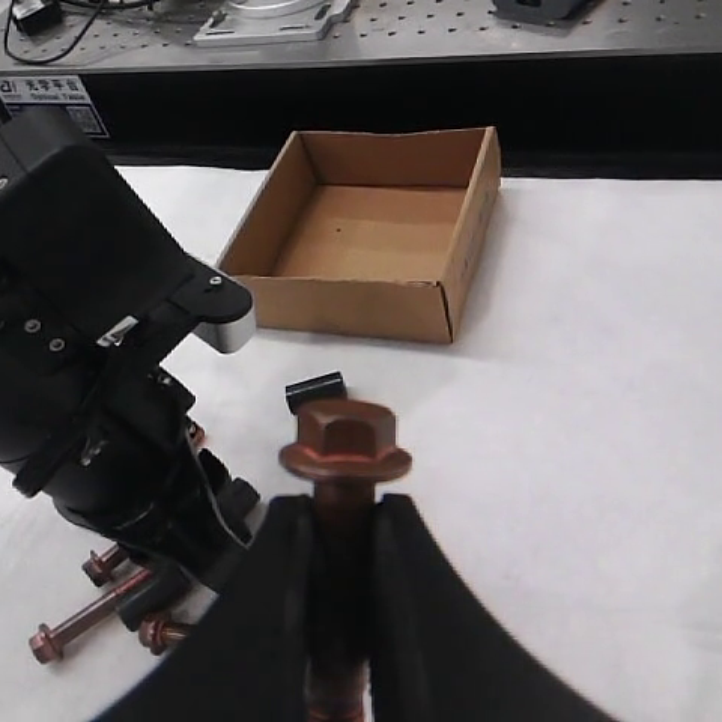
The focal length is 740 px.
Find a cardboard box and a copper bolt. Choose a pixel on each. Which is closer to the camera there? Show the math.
Cardboard box: at (369, 232), depth ≈ 50.5 cm
Copper bolt: at (345, 453), depth ≈ 10.6 cm
Compare the depths: 10.6 < 50.5
Closer: copper bolt
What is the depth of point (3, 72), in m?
0.70
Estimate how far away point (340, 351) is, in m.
0.45
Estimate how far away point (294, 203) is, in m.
0.52
